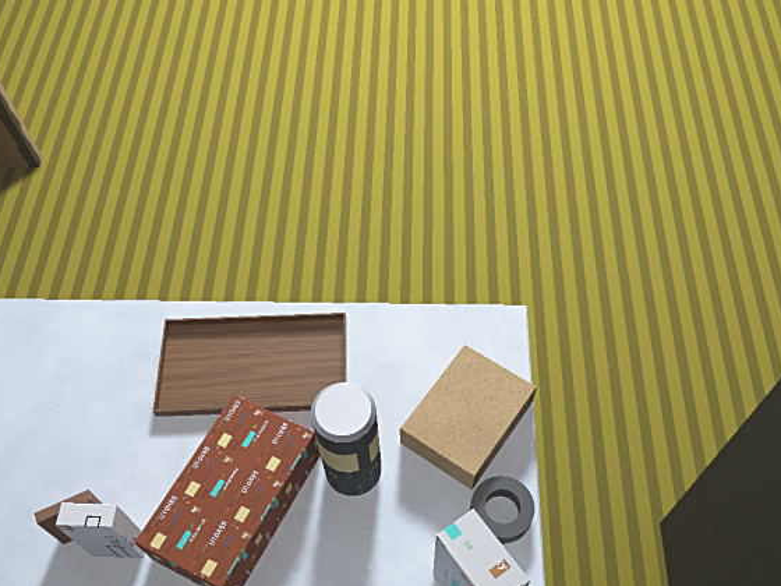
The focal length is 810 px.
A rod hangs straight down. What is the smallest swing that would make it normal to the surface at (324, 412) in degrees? Roughly 0 degrees.
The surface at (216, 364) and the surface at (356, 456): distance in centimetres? Roughly 22.5 cm.
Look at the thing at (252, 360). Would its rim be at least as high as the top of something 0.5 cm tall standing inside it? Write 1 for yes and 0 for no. 1
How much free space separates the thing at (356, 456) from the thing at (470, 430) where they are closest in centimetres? Roughly 2.5 cm.
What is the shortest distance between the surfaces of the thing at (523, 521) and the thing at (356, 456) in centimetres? Roughly 8.7 cm.
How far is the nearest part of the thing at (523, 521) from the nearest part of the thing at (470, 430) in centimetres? Roughly 0.5 cm.
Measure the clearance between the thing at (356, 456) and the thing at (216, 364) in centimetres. Roughly 3.8 cm.
